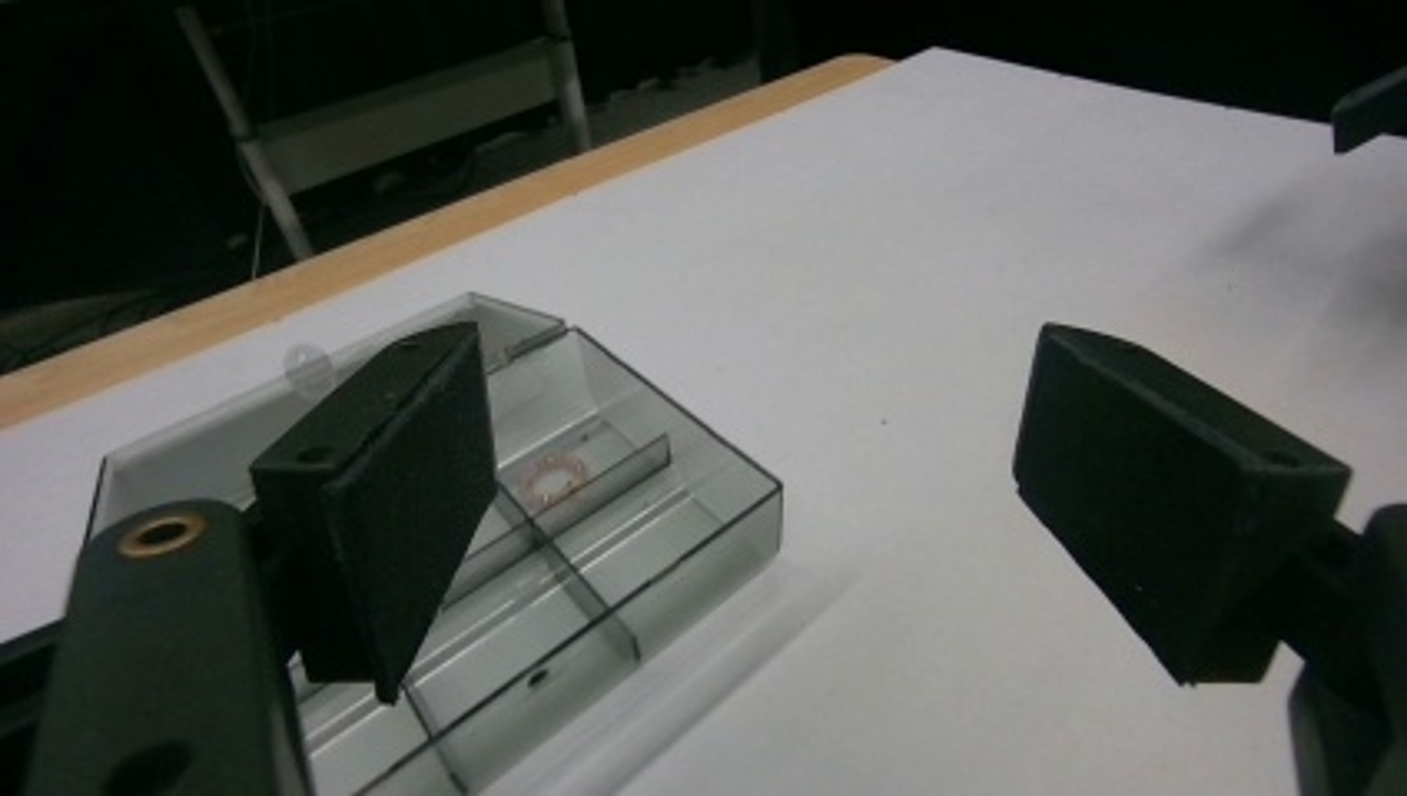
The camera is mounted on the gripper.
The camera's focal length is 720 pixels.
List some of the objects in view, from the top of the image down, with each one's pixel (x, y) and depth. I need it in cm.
metal rack: [287, 157]; 151.0 cm
clear plastic compartment box: [615, 522]; 27.4 cm

